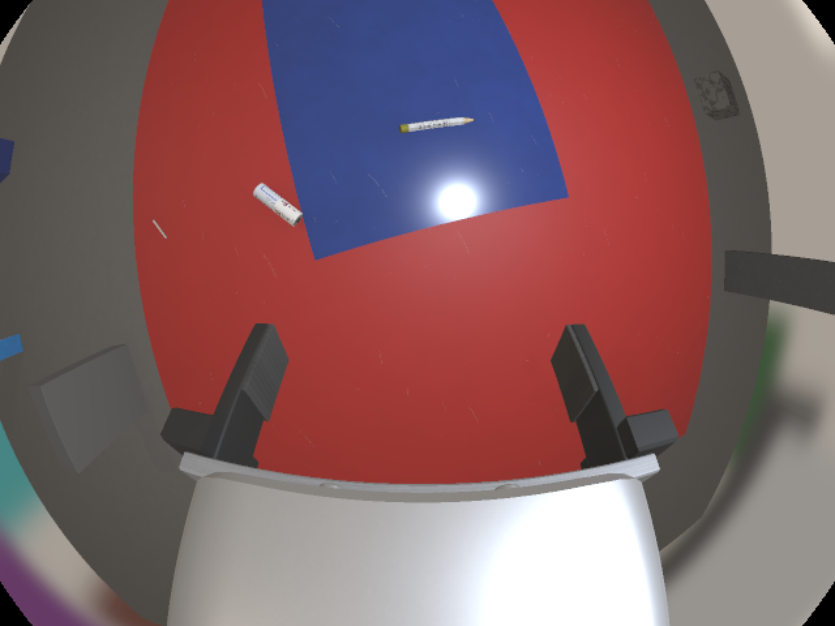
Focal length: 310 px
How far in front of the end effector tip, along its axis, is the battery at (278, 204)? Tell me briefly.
236mm from the fingertips.
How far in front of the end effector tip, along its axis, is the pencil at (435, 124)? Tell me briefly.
321mm from the fingertips.
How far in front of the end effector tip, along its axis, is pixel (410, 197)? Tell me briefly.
277mm from the fingertips.
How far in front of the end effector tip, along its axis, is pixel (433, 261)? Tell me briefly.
243mm from the fingertips.
